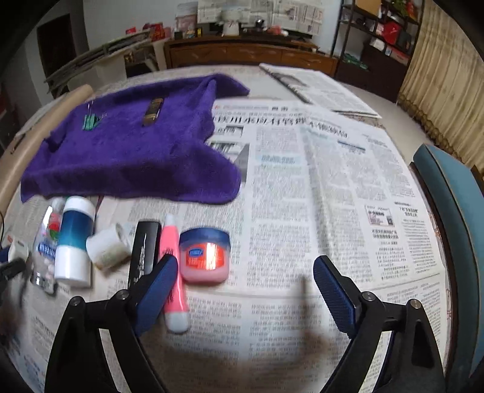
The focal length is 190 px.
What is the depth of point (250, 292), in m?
0.120
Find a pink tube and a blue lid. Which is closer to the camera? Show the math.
Pink tube: at (177, 313), depth ≈ 9.9 cm
Blue lid: at (197, 235), depth ≈ 12.2 cm
Compare the depths: 9.9 < 12.2
Closer: pink tube
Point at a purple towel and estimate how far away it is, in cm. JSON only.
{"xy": [187, 165], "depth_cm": 14.2}
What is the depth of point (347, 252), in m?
0.134
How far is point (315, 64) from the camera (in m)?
1.437
